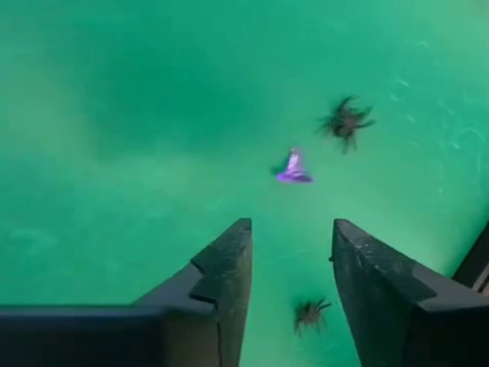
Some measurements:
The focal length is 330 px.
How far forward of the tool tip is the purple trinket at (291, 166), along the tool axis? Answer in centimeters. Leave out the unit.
10.3
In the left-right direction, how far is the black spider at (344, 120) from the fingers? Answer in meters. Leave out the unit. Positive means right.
0.037
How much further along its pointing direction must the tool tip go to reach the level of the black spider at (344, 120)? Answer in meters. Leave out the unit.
0.112
